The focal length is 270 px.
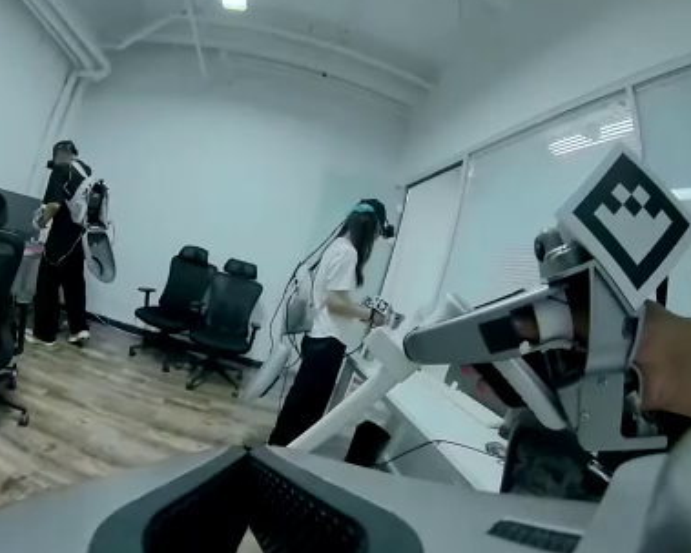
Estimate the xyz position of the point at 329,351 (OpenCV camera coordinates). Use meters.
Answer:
(-0.075, 0.386, 1.411)

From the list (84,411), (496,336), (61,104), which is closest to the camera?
(496,336)

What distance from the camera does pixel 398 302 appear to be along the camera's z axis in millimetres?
2619

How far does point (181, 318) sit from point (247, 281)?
29.63 inches

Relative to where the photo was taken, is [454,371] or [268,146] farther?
[268,146]

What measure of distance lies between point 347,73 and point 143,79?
7.519ft

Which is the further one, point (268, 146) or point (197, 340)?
point (268, 146)

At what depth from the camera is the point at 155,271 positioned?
2434 mm

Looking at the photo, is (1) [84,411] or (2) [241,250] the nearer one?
(1) [84,411]

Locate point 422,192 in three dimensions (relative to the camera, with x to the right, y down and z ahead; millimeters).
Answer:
(762, -813, 2780)

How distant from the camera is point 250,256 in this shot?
108.14 inches

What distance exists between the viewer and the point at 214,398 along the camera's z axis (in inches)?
73.54

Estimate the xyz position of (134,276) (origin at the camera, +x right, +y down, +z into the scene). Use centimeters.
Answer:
(-221.3, -5.6, 235.5)

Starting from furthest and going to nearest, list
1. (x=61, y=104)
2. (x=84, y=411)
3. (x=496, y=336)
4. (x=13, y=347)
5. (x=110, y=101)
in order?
(x=110, y=101), (x=61, y=104), (x=84, y=411), (x=13, y=347), (x=496, y=336)

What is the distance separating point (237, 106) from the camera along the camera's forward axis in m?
2.664

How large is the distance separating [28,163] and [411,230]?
392.5 centimetres

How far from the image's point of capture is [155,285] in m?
2.437

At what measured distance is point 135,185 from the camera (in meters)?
2.323

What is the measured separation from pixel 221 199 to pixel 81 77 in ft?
7.535

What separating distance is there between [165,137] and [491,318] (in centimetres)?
335.3

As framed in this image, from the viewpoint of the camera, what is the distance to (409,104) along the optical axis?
3.091 meters

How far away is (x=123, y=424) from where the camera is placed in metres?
1.089

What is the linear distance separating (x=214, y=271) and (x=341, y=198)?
5.147 feet
